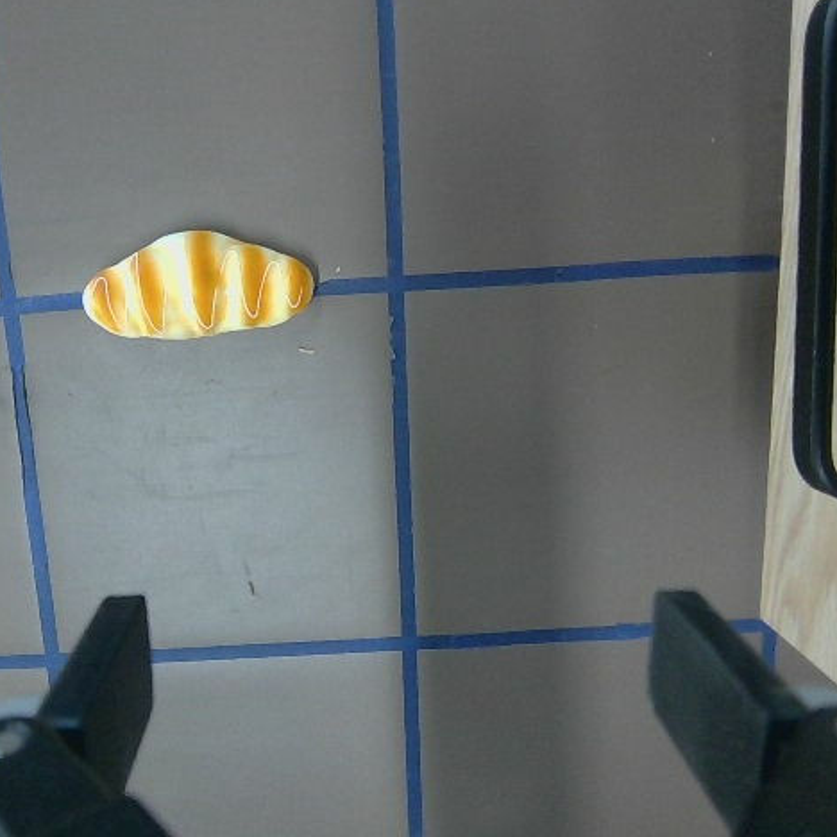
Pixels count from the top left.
Quick one: gripper-relative move to the handle at 823,58, all three components, in centimetres? Reply in plain English.
The handle at 823,58 is 16.8 centimetres to the right, 13.5 centimetres up and 19.4 centimetres forward.
